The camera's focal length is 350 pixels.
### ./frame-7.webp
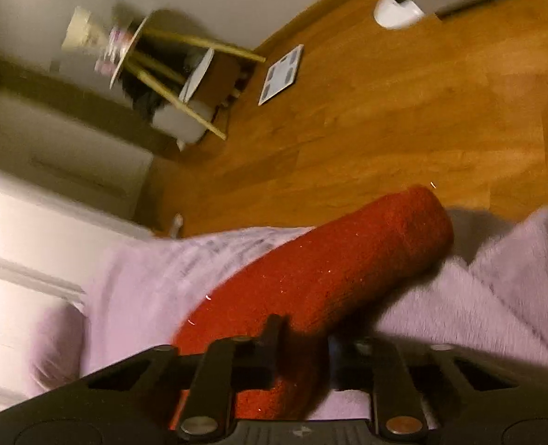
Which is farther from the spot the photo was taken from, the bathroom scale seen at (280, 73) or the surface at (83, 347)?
bathroom scale seen at (280, 73)
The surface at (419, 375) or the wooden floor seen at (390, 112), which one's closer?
surface at (419, 375)
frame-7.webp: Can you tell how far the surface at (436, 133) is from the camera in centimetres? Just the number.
82.6
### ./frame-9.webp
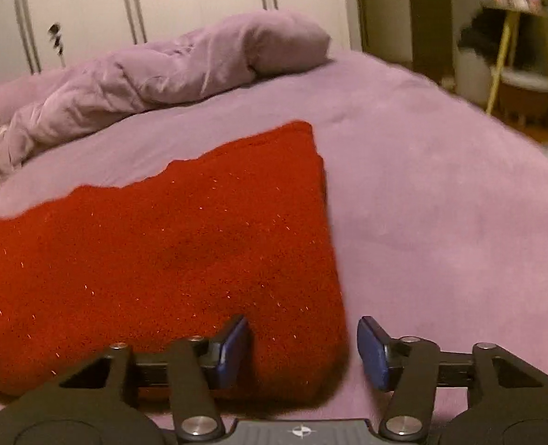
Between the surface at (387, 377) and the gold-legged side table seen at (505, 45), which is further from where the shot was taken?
gold-legged side table seen at (505, 45)
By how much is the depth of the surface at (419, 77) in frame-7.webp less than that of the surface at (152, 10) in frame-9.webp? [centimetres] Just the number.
78.7
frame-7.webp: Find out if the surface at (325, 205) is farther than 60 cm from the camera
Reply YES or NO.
YES
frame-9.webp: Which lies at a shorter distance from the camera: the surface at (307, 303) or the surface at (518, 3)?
surface at (307, 303)
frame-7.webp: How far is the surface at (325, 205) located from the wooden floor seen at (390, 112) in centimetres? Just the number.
36.2
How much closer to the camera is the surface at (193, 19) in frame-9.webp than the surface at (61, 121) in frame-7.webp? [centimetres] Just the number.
143.7
